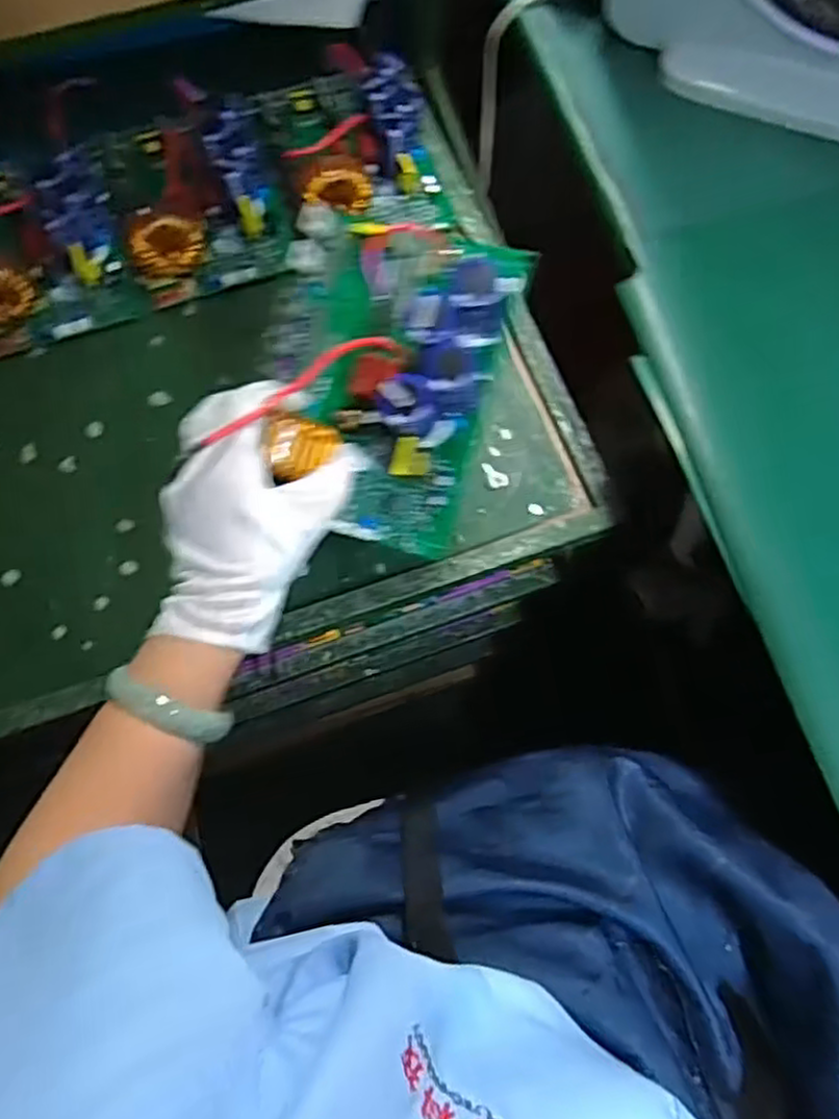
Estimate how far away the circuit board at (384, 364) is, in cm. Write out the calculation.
Endpoints: (428, 226), (335, 530)
Actual size ~ 19.1 cm
Size in pixels = sqrt((428 - 335)**2 + (530 - 226)**2) = 318 px
Focal length ~ 750 px
Depth = focal length * actual size / size in pixels = 750 * 19.1 / 318 = 45.0 cm
